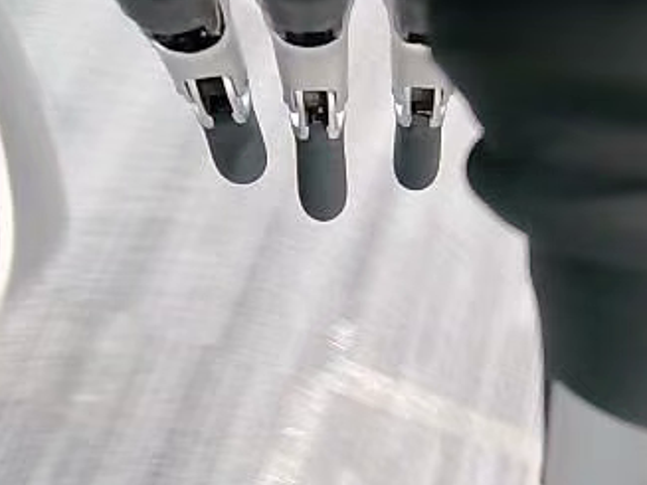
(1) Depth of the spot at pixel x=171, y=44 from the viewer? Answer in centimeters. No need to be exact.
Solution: Depth: 12 cm.
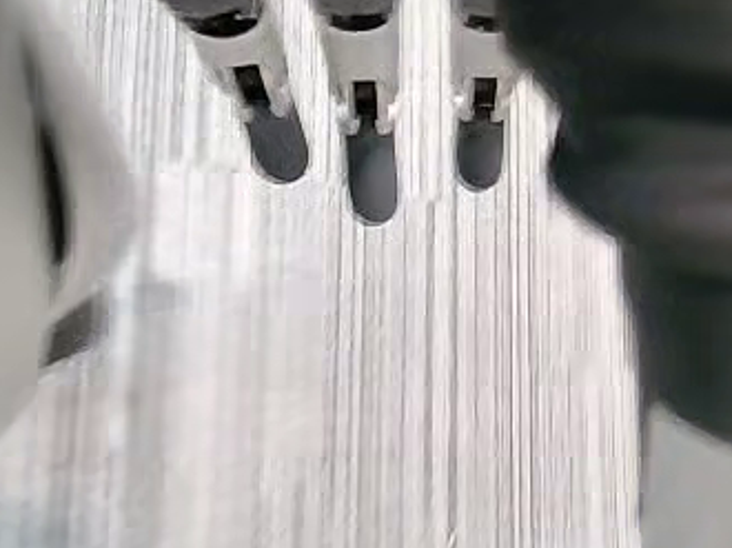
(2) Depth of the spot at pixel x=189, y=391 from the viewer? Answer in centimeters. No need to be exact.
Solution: Depth: 55 cm.
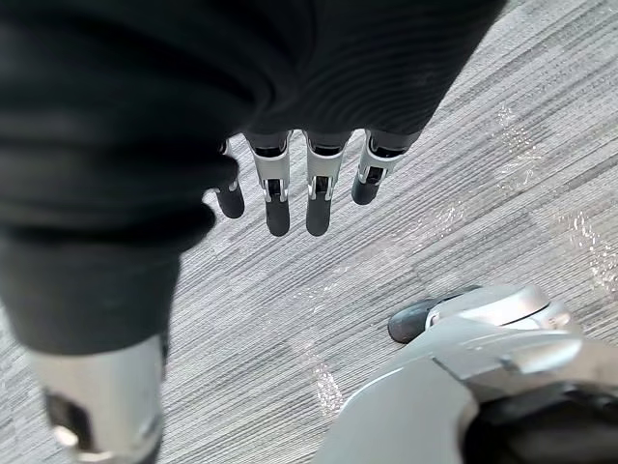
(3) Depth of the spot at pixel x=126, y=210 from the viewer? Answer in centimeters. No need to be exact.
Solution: Depth: 5 cm.
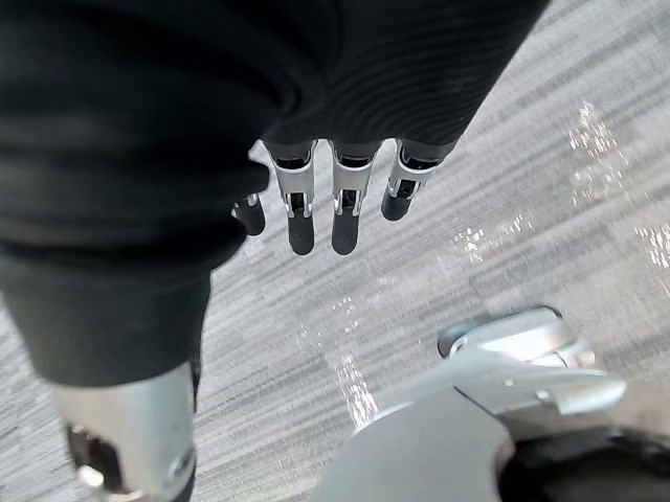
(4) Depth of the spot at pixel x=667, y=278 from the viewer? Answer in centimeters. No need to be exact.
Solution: Depth: 43 cm.
